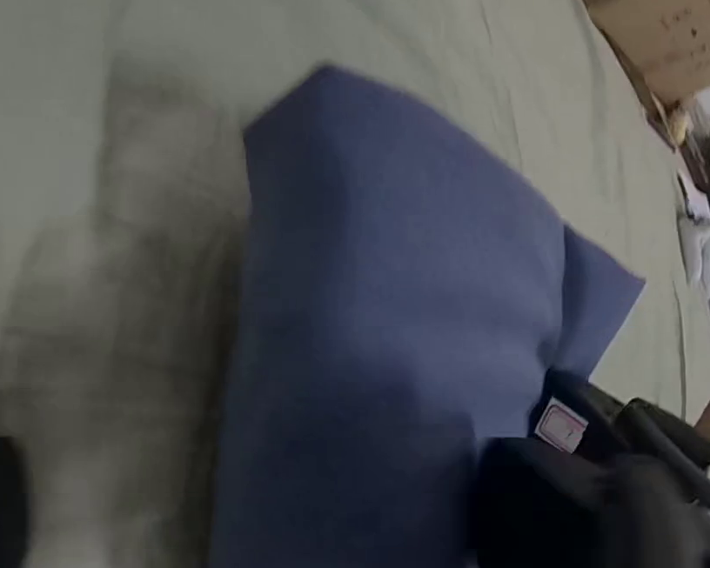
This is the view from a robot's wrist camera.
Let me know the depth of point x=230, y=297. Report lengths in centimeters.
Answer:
Approximately 13.5 cm
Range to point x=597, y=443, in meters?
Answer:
Approximately 0.177 m
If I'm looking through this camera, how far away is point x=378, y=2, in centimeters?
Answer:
Approximately 22.3 cm
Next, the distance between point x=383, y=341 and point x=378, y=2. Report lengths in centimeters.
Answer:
Approximately 19.7 cm
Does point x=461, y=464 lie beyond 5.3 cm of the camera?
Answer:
Yes
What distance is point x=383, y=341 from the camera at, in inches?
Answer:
Approximately 3.9 in
